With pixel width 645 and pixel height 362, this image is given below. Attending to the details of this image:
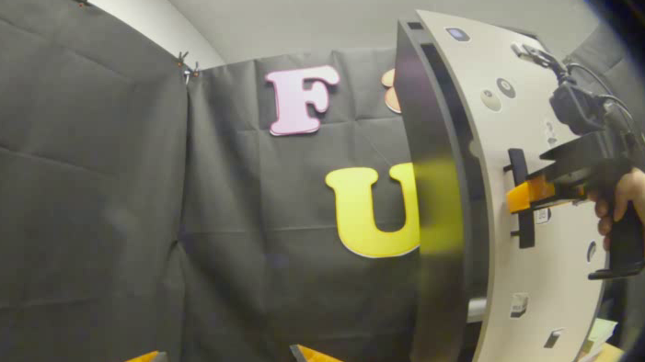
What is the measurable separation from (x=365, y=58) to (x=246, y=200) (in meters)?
0.865

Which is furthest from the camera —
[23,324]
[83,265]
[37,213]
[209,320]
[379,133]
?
[379,133]

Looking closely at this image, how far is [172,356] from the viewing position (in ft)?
2.293

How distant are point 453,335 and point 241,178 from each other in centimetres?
84.6

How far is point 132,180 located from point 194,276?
424 mm

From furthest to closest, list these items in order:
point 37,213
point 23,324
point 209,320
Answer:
point 209,320, point 37,213, point 23,324

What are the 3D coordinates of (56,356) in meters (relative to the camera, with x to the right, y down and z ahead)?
(-0.550, 0.454, 0.332)

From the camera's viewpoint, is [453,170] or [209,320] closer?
[453,170]

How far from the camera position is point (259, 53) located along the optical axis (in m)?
2.863

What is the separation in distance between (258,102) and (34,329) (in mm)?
1129

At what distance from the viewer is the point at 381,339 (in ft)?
2.660

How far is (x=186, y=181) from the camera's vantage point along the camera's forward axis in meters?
0.998

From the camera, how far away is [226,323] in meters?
0.834

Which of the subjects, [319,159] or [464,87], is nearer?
[464,87]

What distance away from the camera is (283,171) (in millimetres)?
1003

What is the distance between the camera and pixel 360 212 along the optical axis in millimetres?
930

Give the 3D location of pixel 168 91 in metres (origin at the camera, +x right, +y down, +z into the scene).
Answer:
(-0.611, -0.448, 1.062)

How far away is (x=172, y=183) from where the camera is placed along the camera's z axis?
0.946m

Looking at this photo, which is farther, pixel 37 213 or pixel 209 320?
pixel 209 320

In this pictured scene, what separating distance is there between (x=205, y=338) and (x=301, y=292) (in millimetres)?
385

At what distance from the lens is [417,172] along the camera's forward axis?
0.775 metres

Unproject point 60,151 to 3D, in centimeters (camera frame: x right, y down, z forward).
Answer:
(-63.6, -10.6, 51.4)

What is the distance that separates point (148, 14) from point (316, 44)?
65.40 inches
